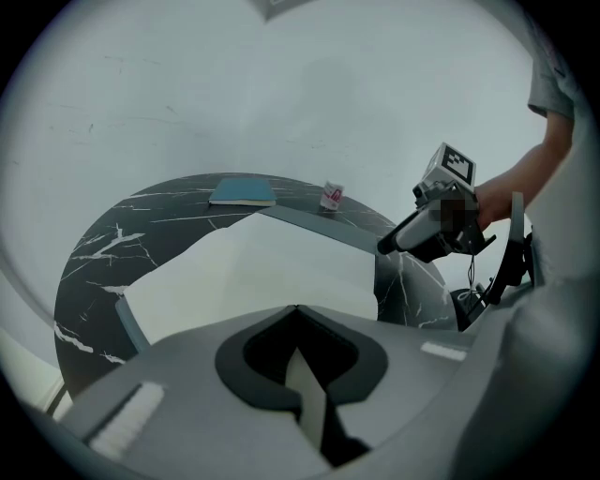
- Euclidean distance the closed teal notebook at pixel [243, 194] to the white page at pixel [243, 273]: 232 mm
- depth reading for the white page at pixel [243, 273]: 144 mm
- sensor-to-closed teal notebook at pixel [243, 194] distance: 314 mm
